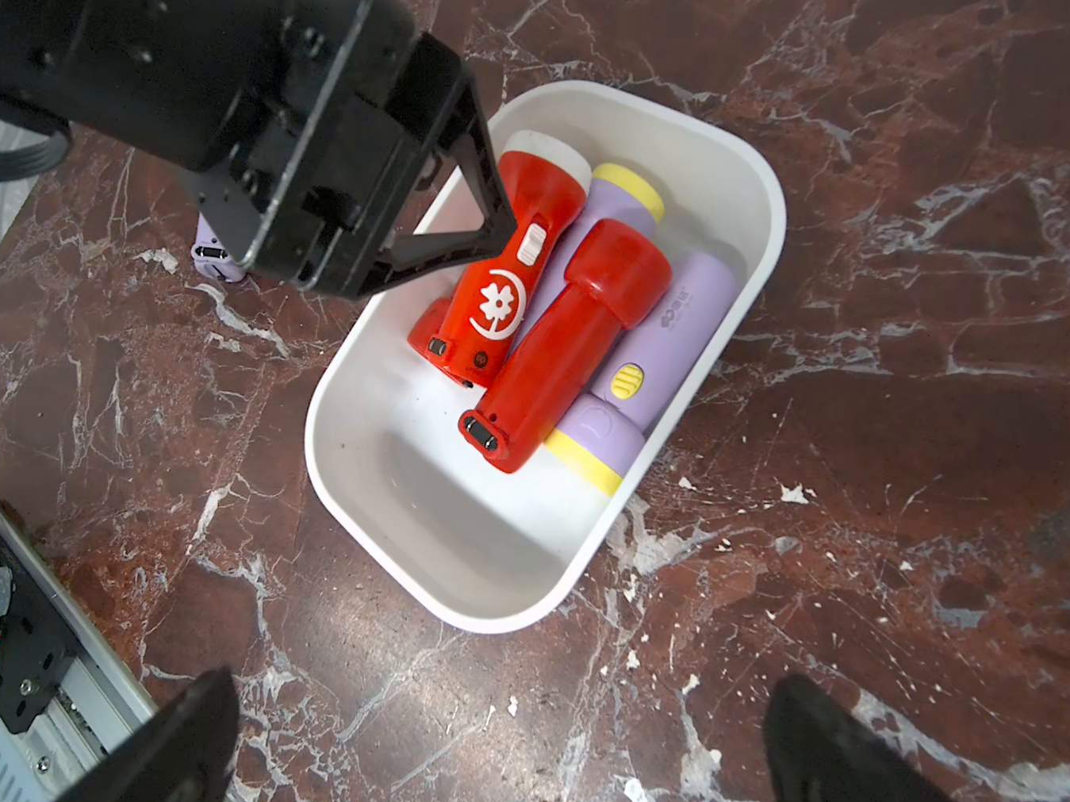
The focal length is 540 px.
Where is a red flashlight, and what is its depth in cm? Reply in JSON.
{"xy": [617, 270], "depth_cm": 24.7}
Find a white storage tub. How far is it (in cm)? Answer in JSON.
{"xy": [485, 540], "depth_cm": 30.5}
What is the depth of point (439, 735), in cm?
29.2
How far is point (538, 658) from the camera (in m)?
0.285
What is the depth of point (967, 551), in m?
0.238
